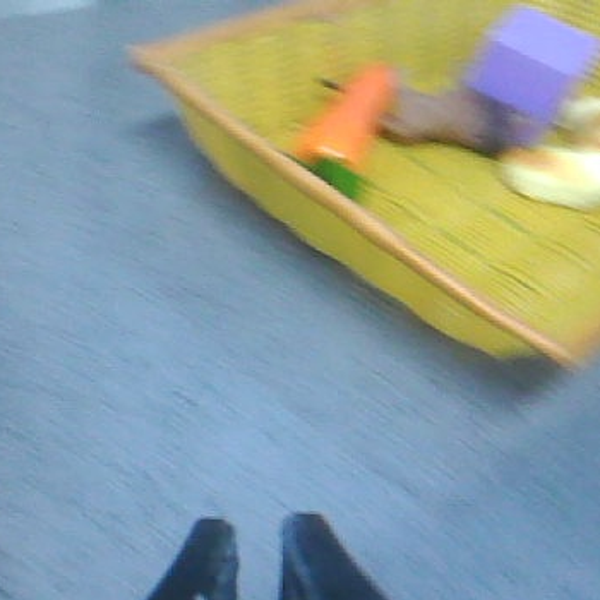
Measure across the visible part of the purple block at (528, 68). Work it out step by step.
Actual size: about 6.5 cm
Endpoints: (487, 38), (566, 95)
Size in the image = sqrt((566 - 487)^2 + (95 - 38)^2) = 97 px
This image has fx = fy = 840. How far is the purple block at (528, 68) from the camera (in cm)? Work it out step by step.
Depth = focal length * actual size / size in the image = 840 * 6.5 / 97 = 56.3 cm
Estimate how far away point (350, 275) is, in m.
0.450
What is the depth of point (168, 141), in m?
0.503
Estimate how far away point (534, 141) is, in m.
0.546
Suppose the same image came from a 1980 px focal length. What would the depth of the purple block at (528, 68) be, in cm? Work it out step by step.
Depth = focal length * actual size / size in the image = 1980 * 6.5 / 97 = 132.7 cm
